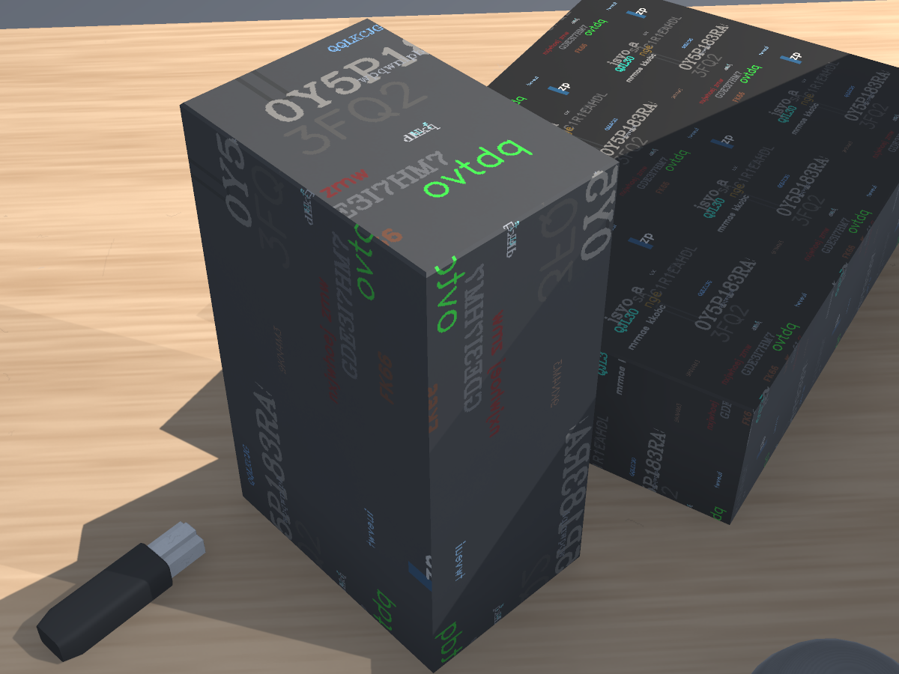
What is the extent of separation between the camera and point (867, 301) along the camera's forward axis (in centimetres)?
54.4

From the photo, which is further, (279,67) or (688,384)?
(688,384)

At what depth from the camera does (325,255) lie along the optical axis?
340mm

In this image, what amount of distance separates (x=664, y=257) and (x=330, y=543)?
0.154 meters

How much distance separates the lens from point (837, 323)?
1.652 ft

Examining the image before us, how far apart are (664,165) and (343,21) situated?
25.4 cm

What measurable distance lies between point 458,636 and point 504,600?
2.0 centimetres

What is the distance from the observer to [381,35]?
0.386 metres

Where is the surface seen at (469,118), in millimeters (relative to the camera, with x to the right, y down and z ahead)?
(5, -57, 355)

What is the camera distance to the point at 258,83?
1.206 ft

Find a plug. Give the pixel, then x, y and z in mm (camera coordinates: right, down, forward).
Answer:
(118, 592), at (-103, 80, 426)

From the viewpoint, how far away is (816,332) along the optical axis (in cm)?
47.0

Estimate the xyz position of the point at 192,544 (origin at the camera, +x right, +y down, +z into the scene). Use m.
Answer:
(-0.084, 0.068, 0.443)

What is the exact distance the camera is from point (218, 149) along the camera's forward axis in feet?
1.170

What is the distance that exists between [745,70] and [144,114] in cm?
27.8

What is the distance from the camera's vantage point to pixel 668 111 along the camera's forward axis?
0.544 metres

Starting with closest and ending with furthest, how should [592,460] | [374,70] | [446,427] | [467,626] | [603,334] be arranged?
[446,427]
[374,70]
[467,626]
[603,334]
[592,460]

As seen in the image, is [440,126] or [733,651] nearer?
[440,126]
